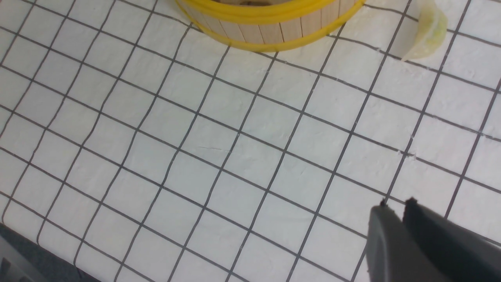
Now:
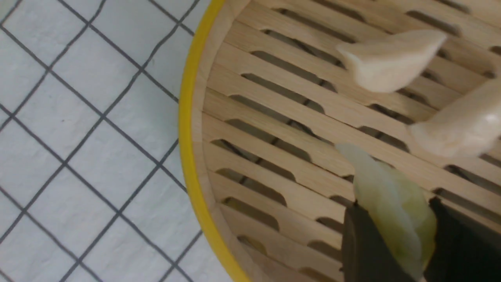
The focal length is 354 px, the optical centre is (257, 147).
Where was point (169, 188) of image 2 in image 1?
[162, 22]
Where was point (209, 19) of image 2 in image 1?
out of view
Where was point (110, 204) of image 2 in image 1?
[129, 42]
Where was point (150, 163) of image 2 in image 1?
[148, 12]
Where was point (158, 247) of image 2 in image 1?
[162, 56]
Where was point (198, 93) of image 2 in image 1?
out of view
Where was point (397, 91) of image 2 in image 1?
out of view
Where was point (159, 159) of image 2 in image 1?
[152, 8]
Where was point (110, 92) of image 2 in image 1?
out of view
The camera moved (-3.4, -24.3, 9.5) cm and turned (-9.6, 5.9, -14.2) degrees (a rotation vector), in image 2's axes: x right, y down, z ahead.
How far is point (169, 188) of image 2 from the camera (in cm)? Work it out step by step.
Match in image 1: (162, 22)
Lens distortion: small
Corrected for the turn = (162, 22) rotated by (9.6, -5.9, 14.2) degrees = (158, -82)
Disparity in y = -82 - 188 = -270 px
Pixels from centre = -82 - 147 = -229 px
Depth = (focal length * move down - pixels from centre * move ahead) / disparity = (354 * (-24.3) - (-229) * 9.5) / (-270) = (-8602.2 - (-2175.5)) / (-270) = -6426.7 / (-270) = 23.8 cm
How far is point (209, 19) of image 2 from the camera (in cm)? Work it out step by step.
Match in image 1: out of view, so can't triangulate
Depth by eye ~ 18.8 cm
